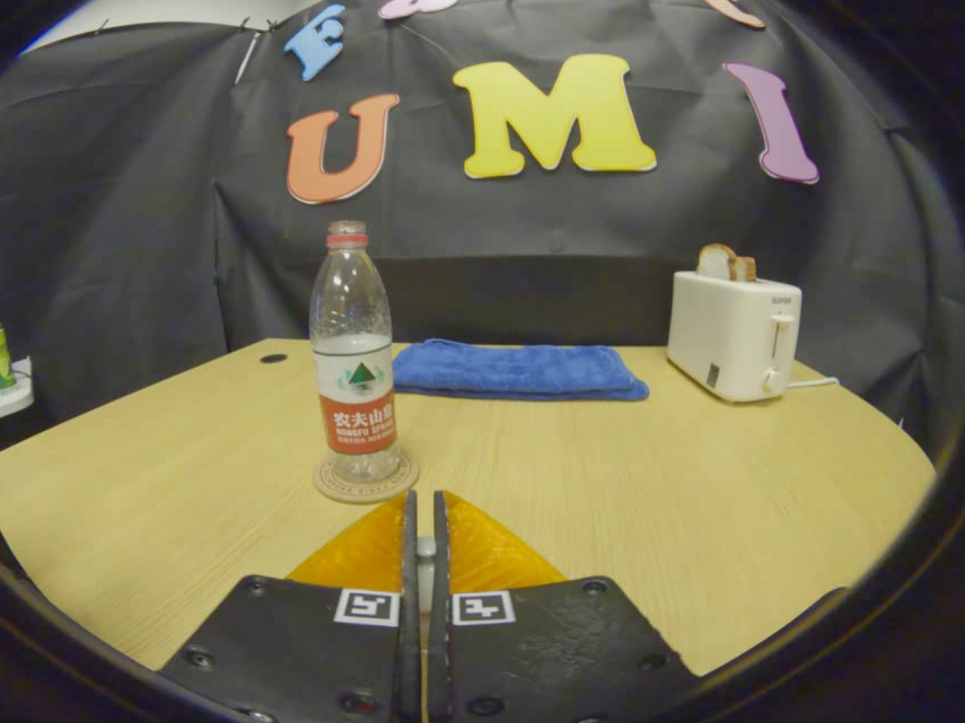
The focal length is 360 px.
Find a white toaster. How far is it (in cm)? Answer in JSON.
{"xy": [736, 315], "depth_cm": 31.7}
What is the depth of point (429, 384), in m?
0.488
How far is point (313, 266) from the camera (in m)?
0.813
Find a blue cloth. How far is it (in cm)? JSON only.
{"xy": [440, 369], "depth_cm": 51.5}
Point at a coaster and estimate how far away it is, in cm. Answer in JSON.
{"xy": [350, 493], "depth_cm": 26.3}
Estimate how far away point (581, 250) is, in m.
0.583
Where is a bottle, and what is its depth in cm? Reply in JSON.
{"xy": [350, 320], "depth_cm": 25.3}
